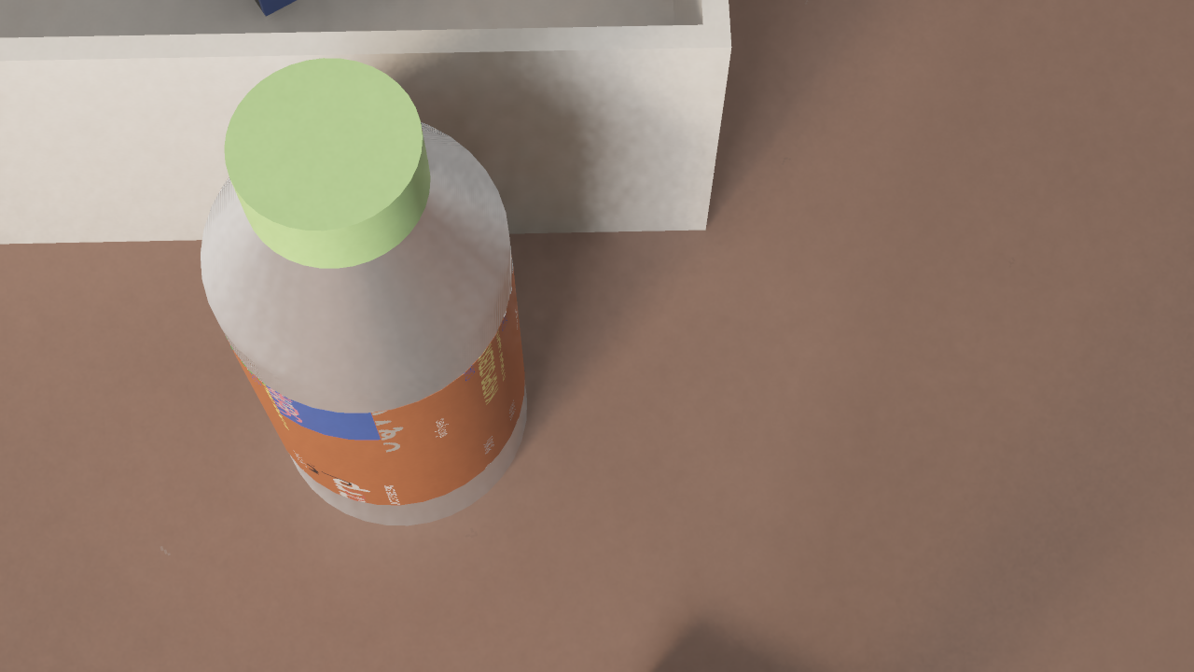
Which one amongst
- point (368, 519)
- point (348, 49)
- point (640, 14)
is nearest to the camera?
point (348, 49)

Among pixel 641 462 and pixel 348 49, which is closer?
pixel 348 49

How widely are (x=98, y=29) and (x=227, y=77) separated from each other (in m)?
0.098

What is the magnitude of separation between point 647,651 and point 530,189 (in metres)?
0.101

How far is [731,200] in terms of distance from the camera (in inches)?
14.57

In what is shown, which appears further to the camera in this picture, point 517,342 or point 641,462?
point 641,462

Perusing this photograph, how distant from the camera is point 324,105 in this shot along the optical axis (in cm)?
24.6

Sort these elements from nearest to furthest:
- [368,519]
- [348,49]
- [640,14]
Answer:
[348,49] < [368,519] < [640,14]

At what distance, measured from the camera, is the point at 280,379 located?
269 mm

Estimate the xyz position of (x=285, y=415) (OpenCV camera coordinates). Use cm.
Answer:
(-5.6, 1.4, 29.0)

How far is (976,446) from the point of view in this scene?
347 millimetres

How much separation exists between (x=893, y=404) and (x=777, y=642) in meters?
0.059

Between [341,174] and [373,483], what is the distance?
0.290 ft

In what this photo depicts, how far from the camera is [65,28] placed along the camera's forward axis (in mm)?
384

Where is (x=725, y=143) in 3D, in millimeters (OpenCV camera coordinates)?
(30, -45, 376)

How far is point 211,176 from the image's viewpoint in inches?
13.34

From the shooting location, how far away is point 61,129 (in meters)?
0.320

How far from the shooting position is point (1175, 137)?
14.83 inches

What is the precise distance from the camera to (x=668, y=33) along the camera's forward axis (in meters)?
0.299

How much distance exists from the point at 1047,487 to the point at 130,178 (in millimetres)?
205

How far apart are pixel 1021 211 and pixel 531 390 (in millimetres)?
120

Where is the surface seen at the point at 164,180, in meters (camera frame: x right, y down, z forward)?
(-0.091, -0.033, 0.340)
